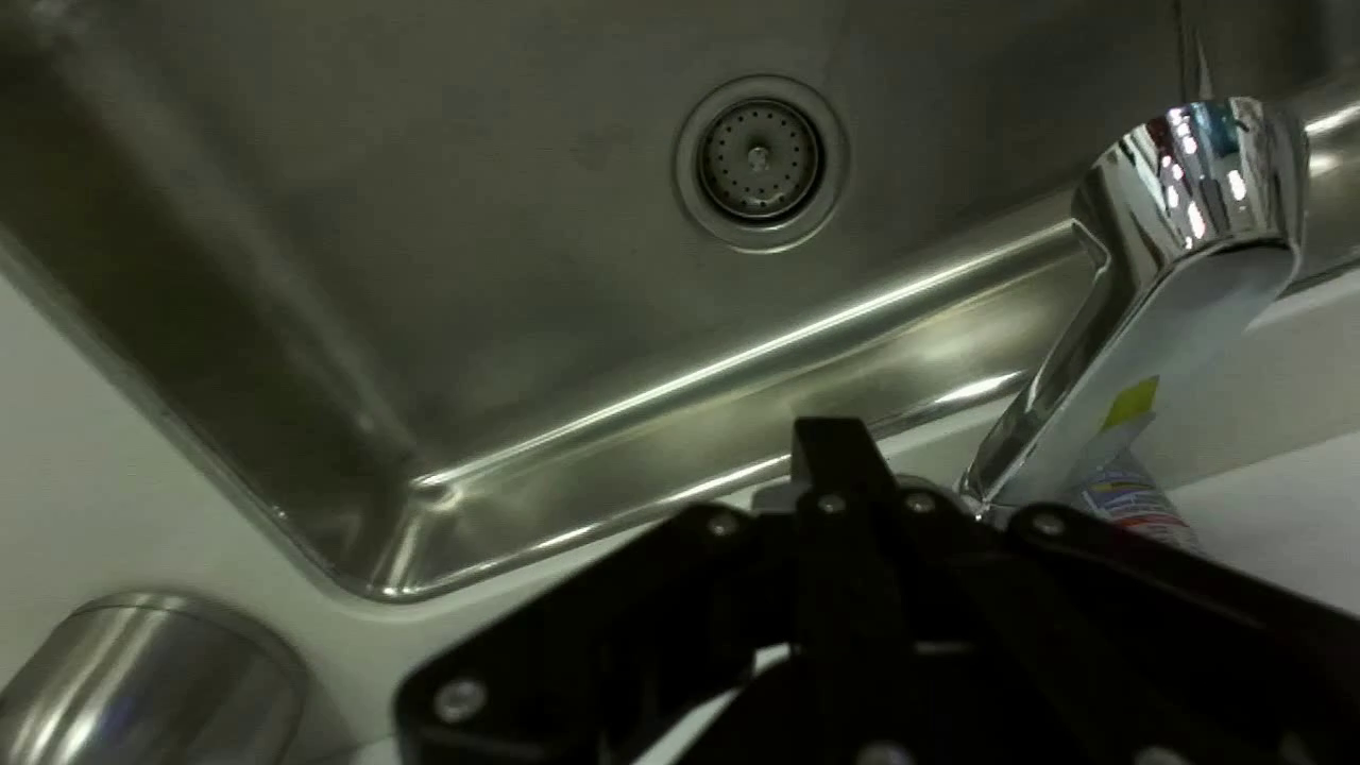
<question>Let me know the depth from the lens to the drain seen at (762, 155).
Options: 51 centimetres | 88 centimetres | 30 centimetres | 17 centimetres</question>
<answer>51 centimetres</answer>
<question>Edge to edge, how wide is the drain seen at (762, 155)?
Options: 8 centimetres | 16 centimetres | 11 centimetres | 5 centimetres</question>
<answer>11 centimetres</answer>
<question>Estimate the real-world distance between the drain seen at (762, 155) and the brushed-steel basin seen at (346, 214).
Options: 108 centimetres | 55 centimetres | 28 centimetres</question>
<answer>28 centimetres</answer>
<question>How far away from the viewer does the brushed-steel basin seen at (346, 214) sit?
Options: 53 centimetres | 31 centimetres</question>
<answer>53 centimetres</answer>
